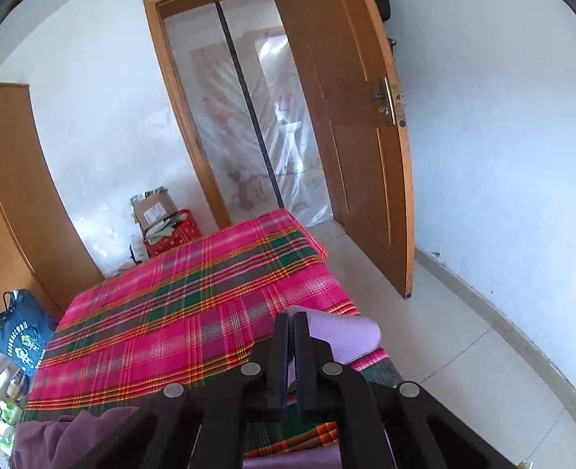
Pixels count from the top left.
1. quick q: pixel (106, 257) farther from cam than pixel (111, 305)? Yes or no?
Yes
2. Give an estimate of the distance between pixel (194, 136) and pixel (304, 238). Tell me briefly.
Estimated: 4.2 ft.
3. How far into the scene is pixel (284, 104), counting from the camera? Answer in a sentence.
It's roughly 6.3 ft from the lens.
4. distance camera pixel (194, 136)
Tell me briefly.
Maybe 4.8 ft.
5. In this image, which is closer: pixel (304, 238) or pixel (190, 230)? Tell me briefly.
Looks like pixel (304, 238).
